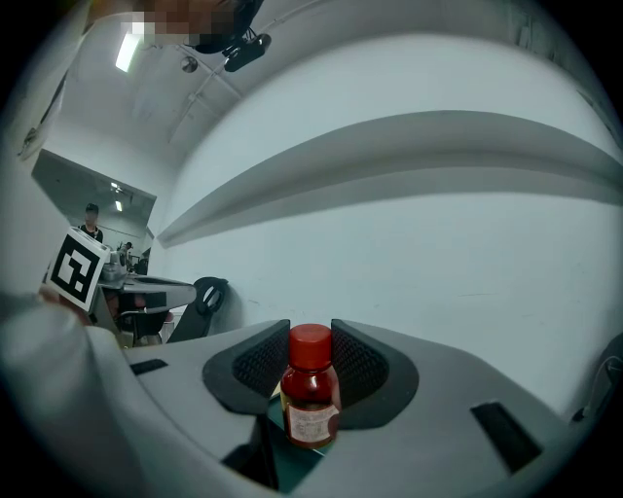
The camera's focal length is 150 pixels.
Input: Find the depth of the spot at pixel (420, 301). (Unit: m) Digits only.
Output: 0.302
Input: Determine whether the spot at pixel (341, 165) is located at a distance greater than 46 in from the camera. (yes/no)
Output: No
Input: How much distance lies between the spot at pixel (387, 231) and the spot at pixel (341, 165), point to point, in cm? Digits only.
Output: 29.5
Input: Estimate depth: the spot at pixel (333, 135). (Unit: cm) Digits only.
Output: 36.1
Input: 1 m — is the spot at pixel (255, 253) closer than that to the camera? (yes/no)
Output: Yes
